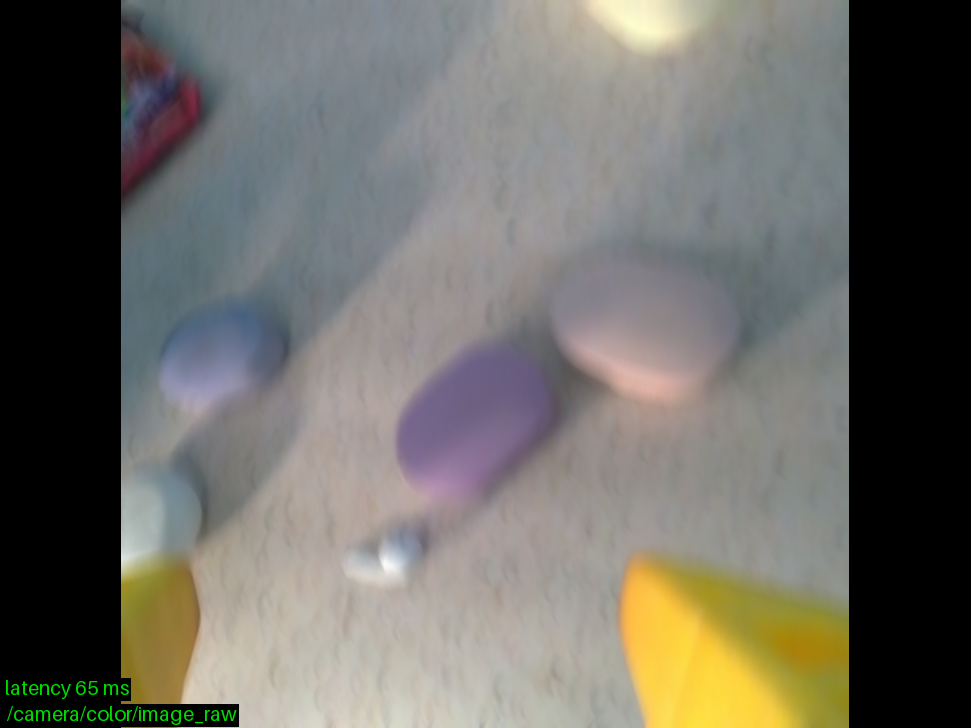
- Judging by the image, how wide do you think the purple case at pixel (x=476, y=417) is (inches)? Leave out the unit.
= 1.6
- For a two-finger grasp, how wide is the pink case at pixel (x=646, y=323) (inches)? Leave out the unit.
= 2.3
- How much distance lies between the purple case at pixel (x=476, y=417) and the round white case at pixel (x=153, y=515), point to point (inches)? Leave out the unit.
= 5.9
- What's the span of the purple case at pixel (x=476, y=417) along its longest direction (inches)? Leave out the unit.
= 2.3
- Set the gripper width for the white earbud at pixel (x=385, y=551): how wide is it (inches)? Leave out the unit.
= 0.6
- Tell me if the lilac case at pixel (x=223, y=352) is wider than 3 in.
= No
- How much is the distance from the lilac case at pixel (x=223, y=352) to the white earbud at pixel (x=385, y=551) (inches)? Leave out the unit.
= 4.4
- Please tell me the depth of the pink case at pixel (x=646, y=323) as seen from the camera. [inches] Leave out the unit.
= 7.5
